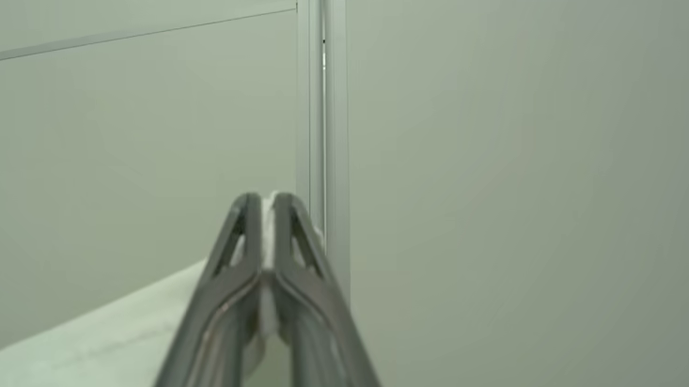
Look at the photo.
Between pixel 120,219 and pixel 518,322, which is nearer the lens? Answer in a sentence.
That would be pixel 518,322.
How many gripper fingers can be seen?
There are two gripper fingers in view.
need distance the pale wall panel located at 568,178 to pixel 414,56
Tell me briefly.
0.218 metres
Who is nearer to the camera, pixel 136,210 or pixel 603,315? Answer in a sentence.
The nearer one is pixel 603,315.
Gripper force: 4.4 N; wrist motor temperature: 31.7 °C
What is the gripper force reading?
The gripper force reading is 4.4 N.
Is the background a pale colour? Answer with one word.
Yes
Which is the more distant of pixel 38,70 and the pale wall panel located at 568,178? Answer in a sentence.
Pixel 38,70 is further.
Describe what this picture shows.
A grey gripper with its fingers together holds a piece of white, cloth-like material in front of pale panels with a vertical seam between them.
